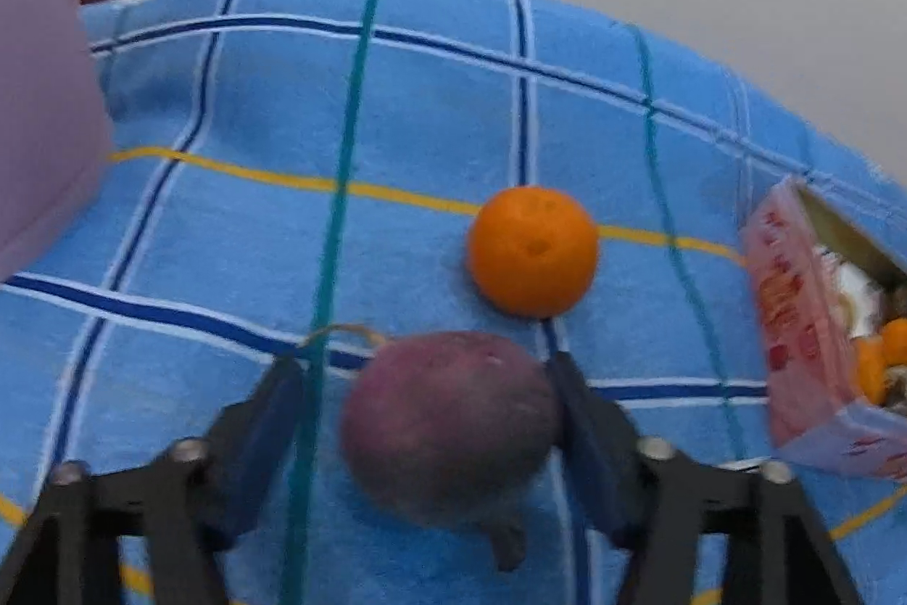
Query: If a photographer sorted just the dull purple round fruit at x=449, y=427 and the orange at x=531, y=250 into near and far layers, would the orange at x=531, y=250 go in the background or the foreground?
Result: the background
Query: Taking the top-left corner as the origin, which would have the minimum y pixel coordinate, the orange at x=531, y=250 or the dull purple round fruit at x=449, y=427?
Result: the orange
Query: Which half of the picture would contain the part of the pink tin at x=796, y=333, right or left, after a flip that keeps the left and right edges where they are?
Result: right
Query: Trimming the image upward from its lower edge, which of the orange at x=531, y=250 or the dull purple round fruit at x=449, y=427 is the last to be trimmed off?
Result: the orange
